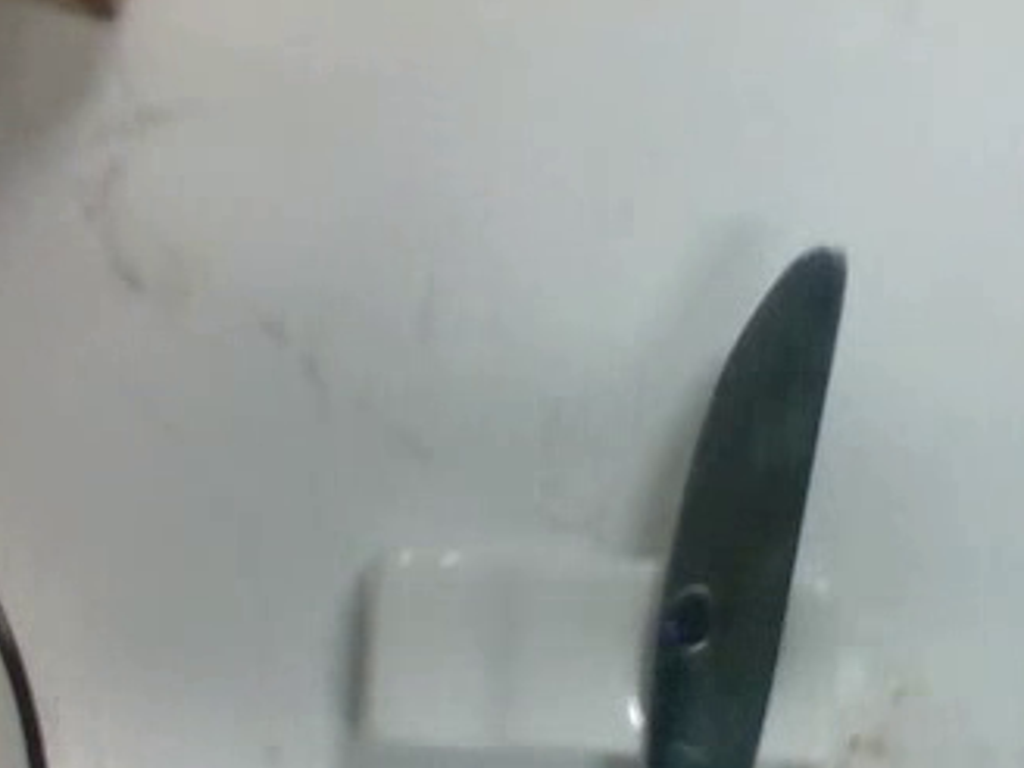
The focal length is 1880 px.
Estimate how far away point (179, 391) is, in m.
0.29
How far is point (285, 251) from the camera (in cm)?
29.3
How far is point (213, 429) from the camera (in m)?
0.29
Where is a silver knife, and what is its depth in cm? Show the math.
Location: (728, 576)
Edge pixels: (648, 696), (761, 717)
Size in the image = √((761 - 648)² + (717 - 696)²) = 115 px
Actual size ≈ 1.7 cm
Distance = focal length · actual size / size in the image = 1880 · 1.7 / 115 = 27.8 cm
